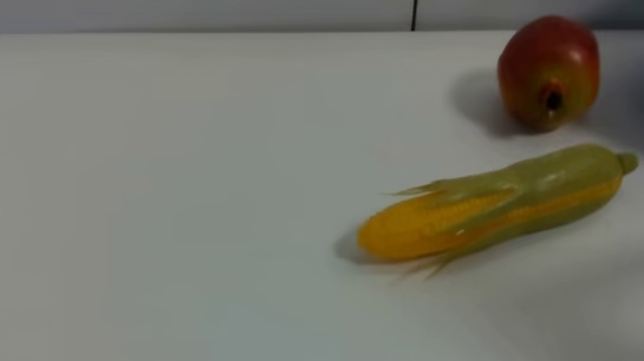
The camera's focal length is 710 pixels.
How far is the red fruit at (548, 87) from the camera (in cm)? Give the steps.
Real size ≈ 7.4 cm
Edge pixels: (548, 17), (548, 130)
Size in pixels = 130 - 17 = 113 px
Depth = focal length * real size / size in pixels = 710 * 7.4 / 113 = 46.5 cm
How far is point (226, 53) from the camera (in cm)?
59.2
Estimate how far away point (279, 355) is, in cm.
39.6
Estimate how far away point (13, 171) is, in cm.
50.0
